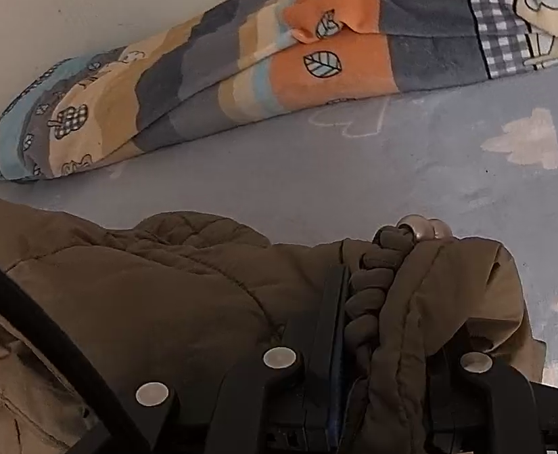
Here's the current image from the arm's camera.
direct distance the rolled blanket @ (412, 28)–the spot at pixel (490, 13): 10.0 centimetres
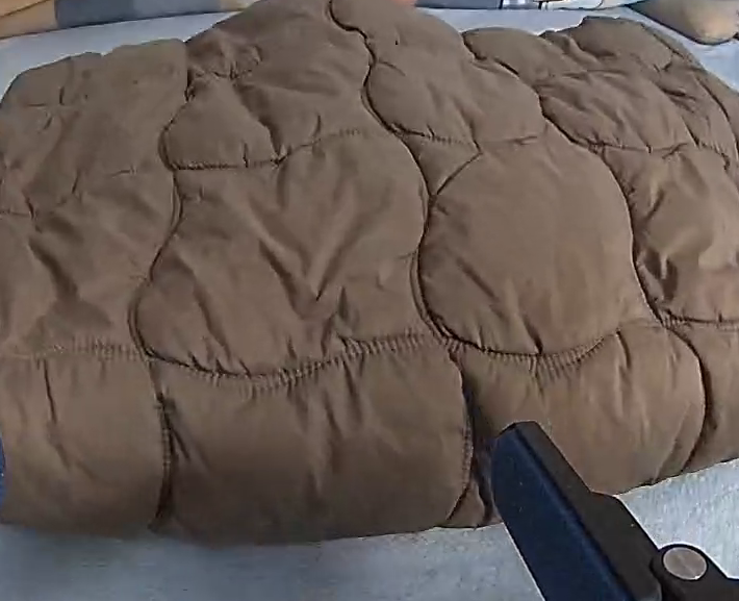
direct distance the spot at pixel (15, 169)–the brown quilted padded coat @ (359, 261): 18.0 centimetres
